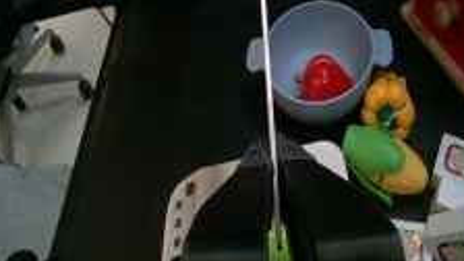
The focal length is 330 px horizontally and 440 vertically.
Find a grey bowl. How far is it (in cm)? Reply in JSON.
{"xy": [309, 30], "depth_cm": 38.6}
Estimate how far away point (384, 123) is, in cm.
31.7
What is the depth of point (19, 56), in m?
1.291
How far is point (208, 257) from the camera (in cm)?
7.3
